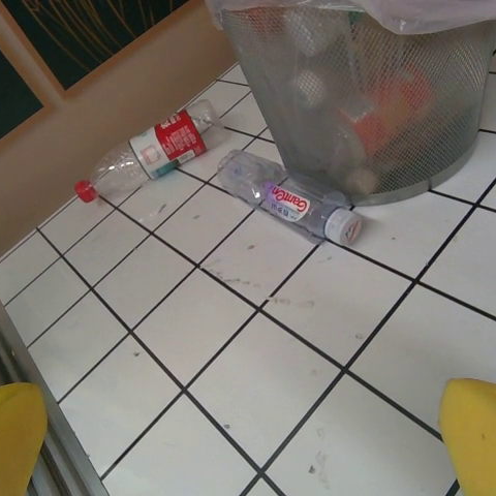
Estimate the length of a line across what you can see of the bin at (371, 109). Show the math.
Real size ~ 20.9 cm
Edge pixels: (257, 98), (478, 117)
Size in the image = sqrt((478 - 257)**2 + (117 - 98)**2) = 222 px
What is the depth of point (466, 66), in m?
0.324
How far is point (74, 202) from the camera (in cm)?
63.8
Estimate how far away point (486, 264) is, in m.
0.336
